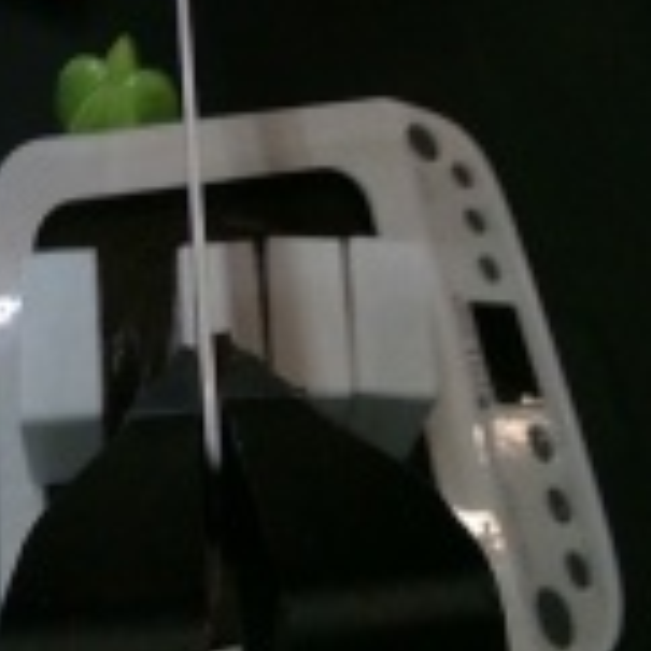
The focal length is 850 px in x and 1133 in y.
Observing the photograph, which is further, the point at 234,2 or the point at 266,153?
the point at 234,2

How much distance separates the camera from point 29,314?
0.214m

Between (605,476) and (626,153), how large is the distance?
0.350ft

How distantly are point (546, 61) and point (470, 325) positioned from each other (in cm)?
12.7

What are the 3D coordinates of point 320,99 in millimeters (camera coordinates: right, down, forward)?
(-2, -68, 340)

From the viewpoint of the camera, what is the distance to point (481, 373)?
0.896 feet

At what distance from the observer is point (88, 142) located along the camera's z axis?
0.922 feet

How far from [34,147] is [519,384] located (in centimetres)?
16.9

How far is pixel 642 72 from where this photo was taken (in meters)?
0.371

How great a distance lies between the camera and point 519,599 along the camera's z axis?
248mm

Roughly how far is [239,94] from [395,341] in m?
0.139

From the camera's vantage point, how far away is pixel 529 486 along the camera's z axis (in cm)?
26.4

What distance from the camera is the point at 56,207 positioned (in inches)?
10.66

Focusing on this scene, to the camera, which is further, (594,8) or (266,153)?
(594,8)

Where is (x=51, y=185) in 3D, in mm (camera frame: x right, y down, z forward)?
(-92, -35, 272)

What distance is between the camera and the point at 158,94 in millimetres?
304

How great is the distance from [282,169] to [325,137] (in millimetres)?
19

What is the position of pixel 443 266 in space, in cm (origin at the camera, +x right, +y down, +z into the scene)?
(3.8, -1.5, 28.6)

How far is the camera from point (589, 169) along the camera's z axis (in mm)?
346
